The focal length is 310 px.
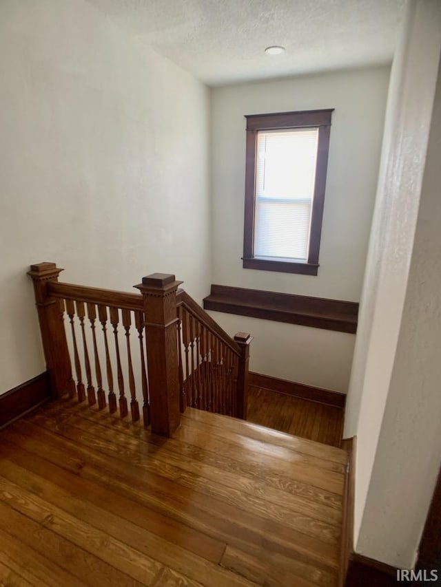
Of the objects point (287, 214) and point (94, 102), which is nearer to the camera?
point (94, 102)

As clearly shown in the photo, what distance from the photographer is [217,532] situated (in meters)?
1.27

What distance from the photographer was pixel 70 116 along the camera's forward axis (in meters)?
1.94

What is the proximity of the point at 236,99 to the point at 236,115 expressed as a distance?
17 cm

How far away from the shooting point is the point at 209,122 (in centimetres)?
365

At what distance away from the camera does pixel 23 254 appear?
175cm

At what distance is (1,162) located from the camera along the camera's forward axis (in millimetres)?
1581

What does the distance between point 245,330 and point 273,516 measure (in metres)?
2.66

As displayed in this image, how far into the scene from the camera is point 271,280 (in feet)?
12.7

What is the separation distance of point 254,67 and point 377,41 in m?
1.06

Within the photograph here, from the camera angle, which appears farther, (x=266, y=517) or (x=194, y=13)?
(x=194, y=13)

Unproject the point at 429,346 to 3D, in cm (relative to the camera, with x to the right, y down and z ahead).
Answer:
(53, 13, 78)

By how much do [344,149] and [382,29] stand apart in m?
1.05

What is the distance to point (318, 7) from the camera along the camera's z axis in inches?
79.3

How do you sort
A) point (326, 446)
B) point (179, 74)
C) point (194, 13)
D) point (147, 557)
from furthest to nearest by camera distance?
point (179, 74)
point (194, 13)
point (326, 446)
point (147, 557)

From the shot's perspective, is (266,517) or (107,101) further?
(107,101)

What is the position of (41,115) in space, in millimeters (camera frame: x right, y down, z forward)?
(-1014, -1008, 1762)

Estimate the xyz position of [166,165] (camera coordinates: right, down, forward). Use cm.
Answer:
(-51, -121, 294)

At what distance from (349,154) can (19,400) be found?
3.55 m

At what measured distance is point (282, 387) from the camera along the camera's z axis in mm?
3881

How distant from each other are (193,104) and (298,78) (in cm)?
111

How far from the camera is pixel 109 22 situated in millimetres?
2111

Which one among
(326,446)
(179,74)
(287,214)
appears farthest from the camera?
(287,214)
